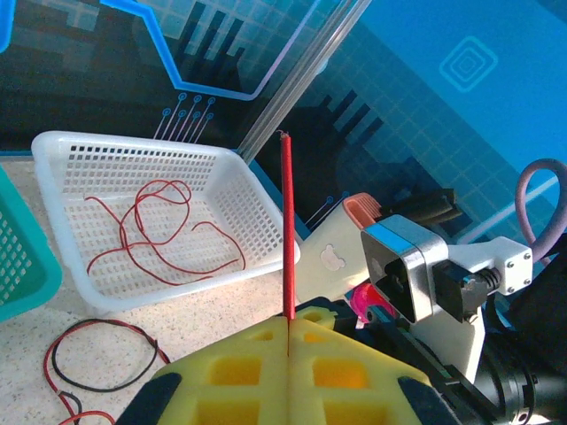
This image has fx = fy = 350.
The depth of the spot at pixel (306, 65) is 30 inches.
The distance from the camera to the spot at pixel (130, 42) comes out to 20 inches.
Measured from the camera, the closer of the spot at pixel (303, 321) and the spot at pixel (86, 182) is the spot at pixel (303, 321).
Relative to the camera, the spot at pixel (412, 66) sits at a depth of 26 inches.
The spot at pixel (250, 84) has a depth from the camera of 29 inches.
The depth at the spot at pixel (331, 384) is 3 inches.
